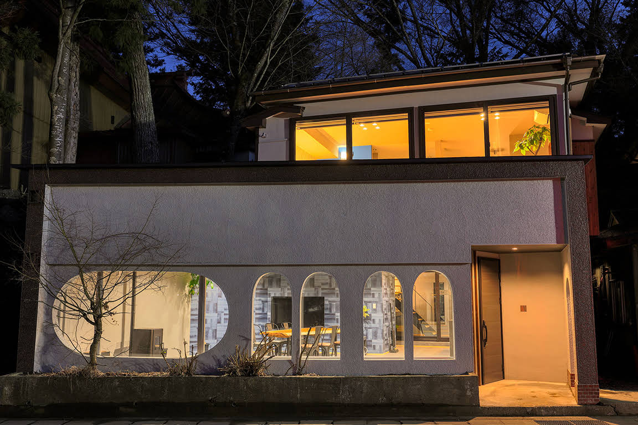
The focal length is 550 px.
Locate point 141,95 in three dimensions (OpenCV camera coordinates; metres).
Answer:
(-5.44, -3.59, 16.89)

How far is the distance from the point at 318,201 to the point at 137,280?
4052mm

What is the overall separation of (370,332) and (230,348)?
2.69m

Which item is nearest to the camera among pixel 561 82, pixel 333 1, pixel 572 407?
pixel 572 407

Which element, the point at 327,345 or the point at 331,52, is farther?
the point at 331,52

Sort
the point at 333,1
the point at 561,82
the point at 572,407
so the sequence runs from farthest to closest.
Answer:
the point at 333,1 → the point at 561,82 → the point at 572,407

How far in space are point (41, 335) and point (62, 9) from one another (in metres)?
9.18

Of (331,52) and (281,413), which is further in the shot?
(331,52)

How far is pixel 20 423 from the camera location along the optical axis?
9.41m

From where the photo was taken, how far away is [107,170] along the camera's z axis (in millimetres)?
10781

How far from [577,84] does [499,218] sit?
422 centimetres

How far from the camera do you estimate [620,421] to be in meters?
9.06

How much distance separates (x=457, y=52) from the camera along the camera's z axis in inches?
955

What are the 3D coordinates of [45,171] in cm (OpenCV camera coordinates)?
(-533, -80, 1074)

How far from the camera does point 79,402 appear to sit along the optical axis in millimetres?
9836

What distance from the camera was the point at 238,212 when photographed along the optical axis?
35.0 feet

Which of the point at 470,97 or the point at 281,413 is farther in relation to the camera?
the point at 470,97

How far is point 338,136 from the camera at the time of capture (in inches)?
535

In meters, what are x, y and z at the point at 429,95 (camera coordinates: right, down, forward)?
(2.54, -2.70, 12.68)

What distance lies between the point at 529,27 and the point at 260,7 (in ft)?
37.0

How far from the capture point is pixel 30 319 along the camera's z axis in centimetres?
1040

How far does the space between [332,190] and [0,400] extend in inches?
280

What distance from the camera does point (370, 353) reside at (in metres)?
10.3
